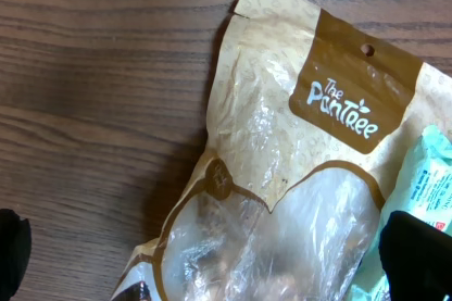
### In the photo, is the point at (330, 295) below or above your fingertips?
In the photo, the point at (330, 295) is below the fingertips.

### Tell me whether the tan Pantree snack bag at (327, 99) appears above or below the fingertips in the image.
The tan Pantree snack bag at (327, 99) appears above the fingertips in the image.

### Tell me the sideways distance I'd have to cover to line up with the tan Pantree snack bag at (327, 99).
It's 7.0 centimeters to the right.

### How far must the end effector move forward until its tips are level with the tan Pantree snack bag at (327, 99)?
9.5 centimeters from the fingertips.

